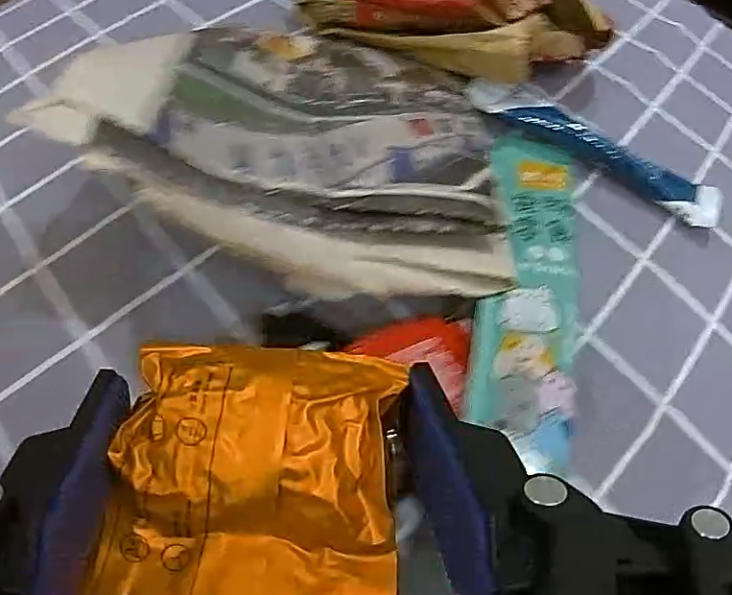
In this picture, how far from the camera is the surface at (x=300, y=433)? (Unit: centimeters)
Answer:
10.2 cm
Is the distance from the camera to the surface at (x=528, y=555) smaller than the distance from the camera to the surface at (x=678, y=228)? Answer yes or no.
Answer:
Yes
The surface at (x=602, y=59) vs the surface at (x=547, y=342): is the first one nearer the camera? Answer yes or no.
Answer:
No
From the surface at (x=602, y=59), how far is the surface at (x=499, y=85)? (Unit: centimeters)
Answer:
7.2 cm
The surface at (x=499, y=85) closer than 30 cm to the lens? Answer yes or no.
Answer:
Yes
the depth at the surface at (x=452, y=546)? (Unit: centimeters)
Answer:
8.6 cm
